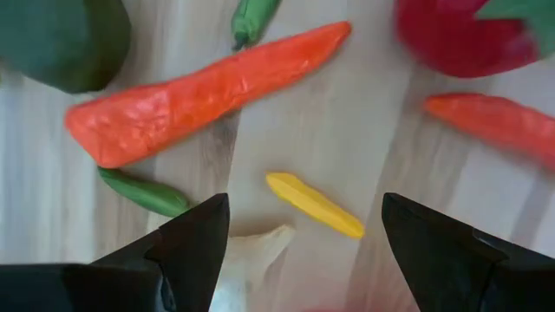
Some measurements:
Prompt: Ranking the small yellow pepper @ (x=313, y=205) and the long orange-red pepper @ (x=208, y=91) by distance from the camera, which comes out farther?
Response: The small yellow pepper

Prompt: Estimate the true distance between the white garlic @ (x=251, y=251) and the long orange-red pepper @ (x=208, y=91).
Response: 3.5 inches

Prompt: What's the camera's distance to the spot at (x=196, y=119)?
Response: 5.4 inches

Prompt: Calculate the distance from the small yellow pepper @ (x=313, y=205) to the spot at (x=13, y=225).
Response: 7.3 inches

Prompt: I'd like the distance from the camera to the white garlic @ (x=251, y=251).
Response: 6.2 inches

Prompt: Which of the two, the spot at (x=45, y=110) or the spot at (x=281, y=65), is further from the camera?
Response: The spot at (x=45, y=110)

